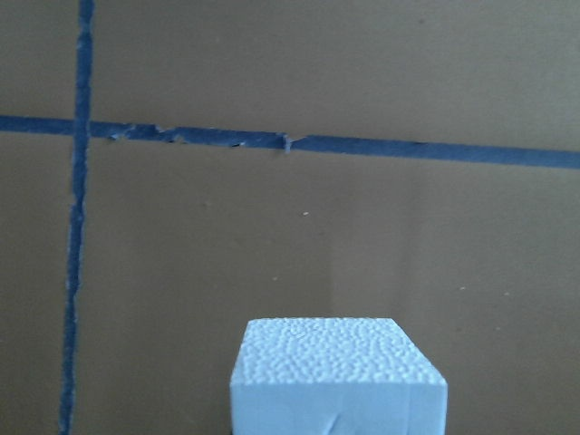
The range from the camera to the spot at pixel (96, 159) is twenty-five centimetres.
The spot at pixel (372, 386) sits eleven centimetres from the camera.
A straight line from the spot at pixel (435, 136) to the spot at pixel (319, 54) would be eight centimetres long.
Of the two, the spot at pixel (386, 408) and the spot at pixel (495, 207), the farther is the spot at pixel (495, 207).
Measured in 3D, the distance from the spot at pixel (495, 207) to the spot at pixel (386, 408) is sixteen centimetres.
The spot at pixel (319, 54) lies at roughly twenty-four centimetres from the camera.
